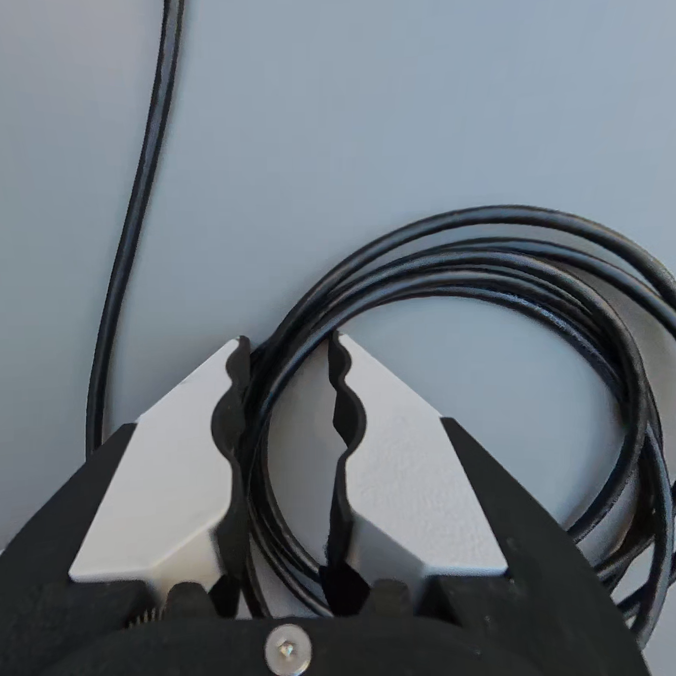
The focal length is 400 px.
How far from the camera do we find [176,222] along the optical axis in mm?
142

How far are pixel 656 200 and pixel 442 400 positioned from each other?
0.102m

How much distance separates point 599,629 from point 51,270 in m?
0.179

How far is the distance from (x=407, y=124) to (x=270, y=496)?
0.149 meters

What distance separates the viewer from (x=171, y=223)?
0.466 ft

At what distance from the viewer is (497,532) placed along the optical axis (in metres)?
0.069

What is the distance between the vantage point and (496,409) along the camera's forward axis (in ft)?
0.557

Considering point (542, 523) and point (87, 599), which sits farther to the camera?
point (542, 523)

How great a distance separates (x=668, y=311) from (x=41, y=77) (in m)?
0.227

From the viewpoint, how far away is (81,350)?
146mm

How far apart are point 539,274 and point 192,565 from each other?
14.4 centimetres

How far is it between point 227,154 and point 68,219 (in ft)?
0.204

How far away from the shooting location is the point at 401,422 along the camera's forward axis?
0.311ft

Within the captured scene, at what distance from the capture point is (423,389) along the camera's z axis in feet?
0.540

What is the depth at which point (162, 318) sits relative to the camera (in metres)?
0.147

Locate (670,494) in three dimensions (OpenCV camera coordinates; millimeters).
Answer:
(130, 64, 168)

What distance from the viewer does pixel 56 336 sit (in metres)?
0.144

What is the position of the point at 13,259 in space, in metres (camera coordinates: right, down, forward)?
(-0.121, -0.029, 0.137)

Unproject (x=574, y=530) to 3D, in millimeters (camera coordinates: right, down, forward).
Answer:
(99, 83, 173)
